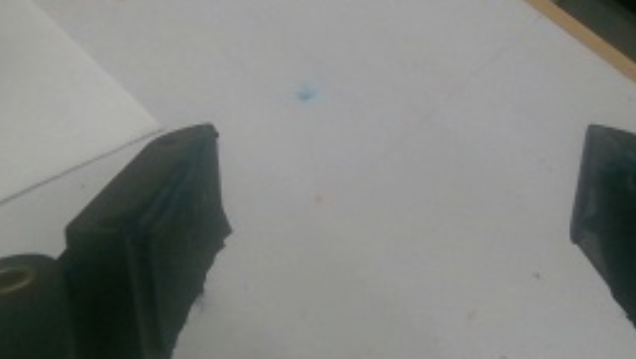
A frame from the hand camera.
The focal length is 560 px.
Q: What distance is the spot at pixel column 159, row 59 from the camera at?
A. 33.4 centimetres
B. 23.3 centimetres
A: B
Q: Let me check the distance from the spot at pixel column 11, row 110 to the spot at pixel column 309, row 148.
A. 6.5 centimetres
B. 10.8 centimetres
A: B
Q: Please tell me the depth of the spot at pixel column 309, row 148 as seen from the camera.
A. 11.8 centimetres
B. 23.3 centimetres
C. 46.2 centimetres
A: B
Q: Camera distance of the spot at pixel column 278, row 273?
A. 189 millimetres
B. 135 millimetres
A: A
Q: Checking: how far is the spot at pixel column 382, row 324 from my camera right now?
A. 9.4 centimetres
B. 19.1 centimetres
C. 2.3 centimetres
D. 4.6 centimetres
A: B
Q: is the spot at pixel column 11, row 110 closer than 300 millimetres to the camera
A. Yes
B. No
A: A
